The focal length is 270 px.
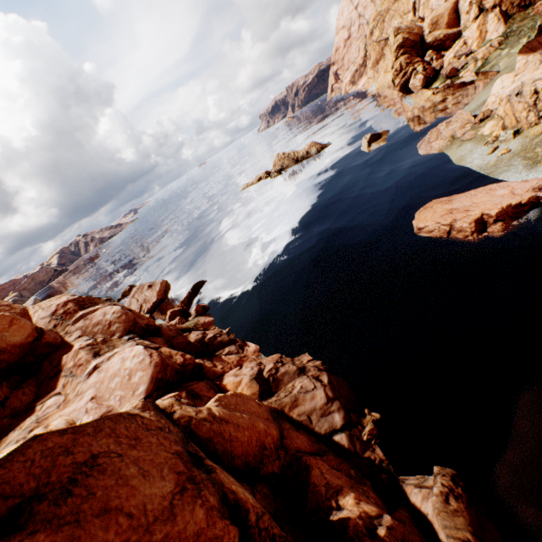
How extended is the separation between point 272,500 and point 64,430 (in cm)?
371

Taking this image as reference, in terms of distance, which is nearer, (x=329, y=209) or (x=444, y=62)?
(x=329, y=209)

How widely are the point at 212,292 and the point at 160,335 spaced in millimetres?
7283

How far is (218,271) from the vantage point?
23922 mm

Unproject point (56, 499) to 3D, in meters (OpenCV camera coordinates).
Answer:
(-2.16, 2.30, 2.73)

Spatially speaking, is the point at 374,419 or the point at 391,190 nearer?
the point at 374,419

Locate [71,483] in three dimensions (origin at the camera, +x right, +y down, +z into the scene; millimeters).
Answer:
(-2122, 2257, 2883)

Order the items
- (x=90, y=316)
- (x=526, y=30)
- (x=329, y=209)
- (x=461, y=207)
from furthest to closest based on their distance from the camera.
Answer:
(x=526, y=30), (x=329, y=209), (x=461, y=207), (x=90, y=316)

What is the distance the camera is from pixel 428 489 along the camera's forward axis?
573cm

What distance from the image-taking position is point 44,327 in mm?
11695

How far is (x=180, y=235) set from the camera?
4656 centimetres

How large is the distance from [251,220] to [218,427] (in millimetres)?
27410

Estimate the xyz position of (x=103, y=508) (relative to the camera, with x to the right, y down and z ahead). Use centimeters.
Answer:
(-169, 241, 275)

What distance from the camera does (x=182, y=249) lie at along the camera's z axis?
124ft

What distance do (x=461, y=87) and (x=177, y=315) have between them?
120 feet

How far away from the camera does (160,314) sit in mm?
22984

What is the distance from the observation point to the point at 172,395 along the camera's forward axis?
24.2 ft

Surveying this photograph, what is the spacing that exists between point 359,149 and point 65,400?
32.9m

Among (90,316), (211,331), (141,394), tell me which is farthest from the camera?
(211,331)

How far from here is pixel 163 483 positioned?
10.5 ft

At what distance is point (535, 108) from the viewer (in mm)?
13508

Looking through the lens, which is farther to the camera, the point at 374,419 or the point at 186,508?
the point at 374,419

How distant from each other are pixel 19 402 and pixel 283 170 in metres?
42.3
